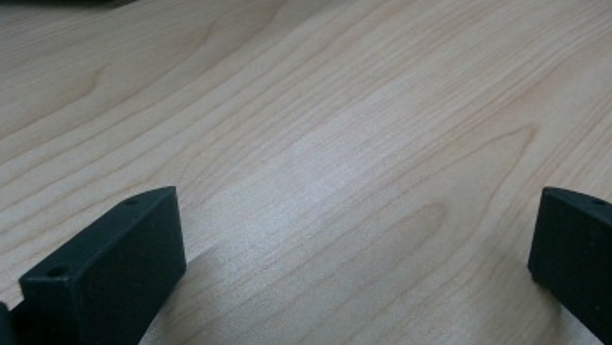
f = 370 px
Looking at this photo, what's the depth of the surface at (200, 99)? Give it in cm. Depth: 10.8 cm.
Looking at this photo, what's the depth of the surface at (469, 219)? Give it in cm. Depth: 8.1 cm.
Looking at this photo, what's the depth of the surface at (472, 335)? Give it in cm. Depth: 6.6 cm.
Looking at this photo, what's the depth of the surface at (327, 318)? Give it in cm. Depth: 6.9 cm.
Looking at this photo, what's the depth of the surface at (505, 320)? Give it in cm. Depth: 6.7 cm.
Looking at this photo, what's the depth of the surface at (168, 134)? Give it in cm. Depth: 10.0 cm.
